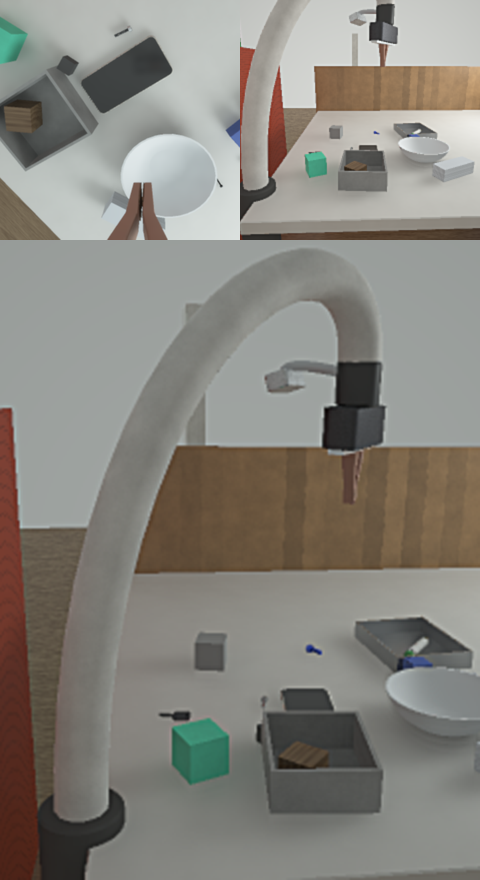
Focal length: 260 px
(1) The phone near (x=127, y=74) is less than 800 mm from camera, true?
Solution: yes
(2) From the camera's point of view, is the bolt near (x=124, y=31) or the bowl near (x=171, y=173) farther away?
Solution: bowl
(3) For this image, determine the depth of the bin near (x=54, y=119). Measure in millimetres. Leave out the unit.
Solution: 478
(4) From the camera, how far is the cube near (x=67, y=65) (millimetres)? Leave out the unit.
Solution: 423
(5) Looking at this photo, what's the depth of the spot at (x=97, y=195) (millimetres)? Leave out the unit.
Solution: 524
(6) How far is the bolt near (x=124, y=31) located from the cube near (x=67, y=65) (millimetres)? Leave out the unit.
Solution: 105
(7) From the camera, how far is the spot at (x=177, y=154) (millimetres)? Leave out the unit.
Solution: 467
